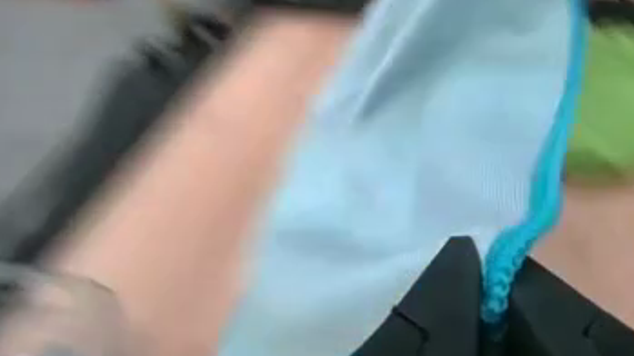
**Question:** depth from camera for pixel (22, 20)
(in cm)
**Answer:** 282.6 centimetres

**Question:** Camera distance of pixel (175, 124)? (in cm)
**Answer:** 66.3 centimetres

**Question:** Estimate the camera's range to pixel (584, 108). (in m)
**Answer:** 0.525 metres

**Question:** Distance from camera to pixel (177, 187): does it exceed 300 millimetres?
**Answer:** yes

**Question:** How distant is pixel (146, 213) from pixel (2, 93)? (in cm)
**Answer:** 214.9 centimetres

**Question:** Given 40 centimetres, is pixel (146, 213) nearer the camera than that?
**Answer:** no

